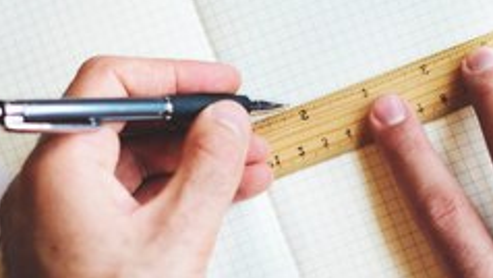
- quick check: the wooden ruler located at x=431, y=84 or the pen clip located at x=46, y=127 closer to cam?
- Closer: the pen clip
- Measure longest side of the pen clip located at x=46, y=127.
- Best guess, 3.4 centimeters.
